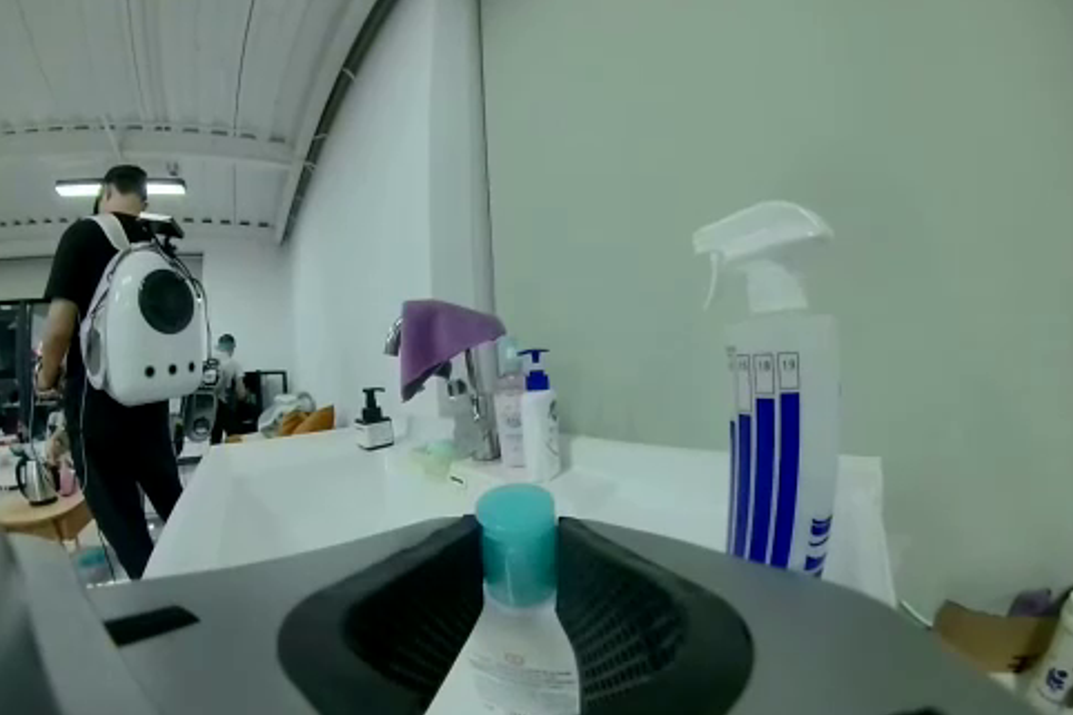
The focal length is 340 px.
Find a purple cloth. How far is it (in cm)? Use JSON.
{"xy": [439, 332], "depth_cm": 49.5}
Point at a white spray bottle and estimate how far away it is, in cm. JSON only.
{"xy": [782, 355], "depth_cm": 13.7}
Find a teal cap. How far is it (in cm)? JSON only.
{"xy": [515, 513], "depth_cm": 10.3}
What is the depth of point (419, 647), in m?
0.07
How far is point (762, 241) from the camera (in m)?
0.15
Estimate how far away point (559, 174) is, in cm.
72.0
